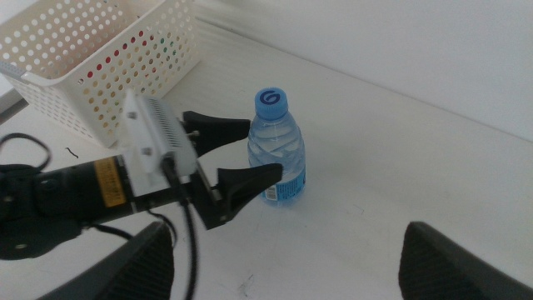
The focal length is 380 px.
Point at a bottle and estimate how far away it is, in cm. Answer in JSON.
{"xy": [277, 150], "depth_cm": 38.4}
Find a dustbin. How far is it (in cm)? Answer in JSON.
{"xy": [100, 67], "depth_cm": 48.0}
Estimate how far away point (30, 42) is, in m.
0.56
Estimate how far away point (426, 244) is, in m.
0.10
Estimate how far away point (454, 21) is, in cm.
46.0
